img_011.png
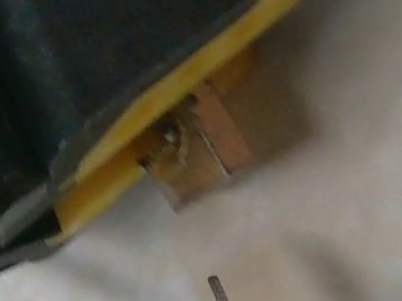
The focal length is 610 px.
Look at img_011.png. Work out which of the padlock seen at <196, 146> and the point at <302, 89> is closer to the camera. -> The padlock seen at <196, 146>.
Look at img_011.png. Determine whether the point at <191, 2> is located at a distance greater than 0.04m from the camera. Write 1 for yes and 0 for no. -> 1
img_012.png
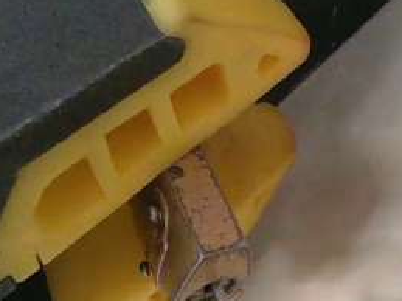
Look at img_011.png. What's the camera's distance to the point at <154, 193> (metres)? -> 0.162m.
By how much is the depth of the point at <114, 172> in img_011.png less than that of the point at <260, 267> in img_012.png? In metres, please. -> 0.024m.
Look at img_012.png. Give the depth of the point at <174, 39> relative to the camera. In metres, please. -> 0.080m.
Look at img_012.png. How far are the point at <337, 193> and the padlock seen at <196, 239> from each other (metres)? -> 0.052m.
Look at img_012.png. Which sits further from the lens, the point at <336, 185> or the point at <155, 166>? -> The point at <336, 185>.
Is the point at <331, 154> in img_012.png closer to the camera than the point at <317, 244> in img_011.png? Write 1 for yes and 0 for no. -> 0
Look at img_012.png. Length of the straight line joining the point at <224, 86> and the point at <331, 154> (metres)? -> 0.056m.
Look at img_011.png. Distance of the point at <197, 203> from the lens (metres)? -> 0.148m.
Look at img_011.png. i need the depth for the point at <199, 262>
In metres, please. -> 0.141m.
